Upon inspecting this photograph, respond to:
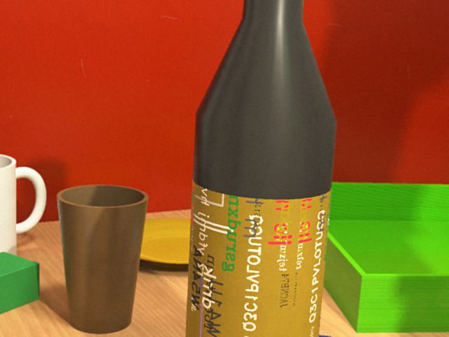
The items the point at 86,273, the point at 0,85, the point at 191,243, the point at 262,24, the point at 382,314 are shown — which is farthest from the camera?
the point at 0,85

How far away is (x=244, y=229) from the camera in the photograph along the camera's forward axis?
37.9 cm

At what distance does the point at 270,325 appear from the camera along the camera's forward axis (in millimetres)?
389

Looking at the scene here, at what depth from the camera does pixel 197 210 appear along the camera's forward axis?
398 millimetres

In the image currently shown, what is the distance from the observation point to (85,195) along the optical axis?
22.98 inches

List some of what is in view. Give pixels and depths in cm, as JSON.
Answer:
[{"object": "cup", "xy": [101, 253], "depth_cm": 53.7}]

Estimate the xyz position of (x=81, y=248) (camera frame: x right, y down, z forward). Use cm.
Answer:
(-10.3, 5.7, 53.7)

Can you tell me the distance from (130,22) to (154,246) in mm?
251

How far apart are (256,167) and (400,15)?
688mm

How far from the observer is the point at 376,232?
2.768ft

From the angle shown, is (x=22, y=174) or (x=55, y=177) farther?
(x=55, y=177)

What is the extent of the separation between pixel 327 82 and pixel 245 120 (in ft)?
2.00

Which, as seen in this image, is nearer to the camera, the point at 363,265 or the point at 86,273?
the point at 86,273

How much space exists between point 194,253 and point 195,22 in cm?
50.0

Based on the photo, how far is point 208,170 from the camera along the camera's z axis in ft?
1.26

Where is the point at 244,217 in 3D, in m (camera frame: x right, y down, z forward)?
(0.010, 0.025, 0.378)

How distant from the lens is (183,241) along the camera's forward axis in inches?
30.36

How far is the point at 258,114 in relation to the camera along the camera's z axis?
0.37 metres
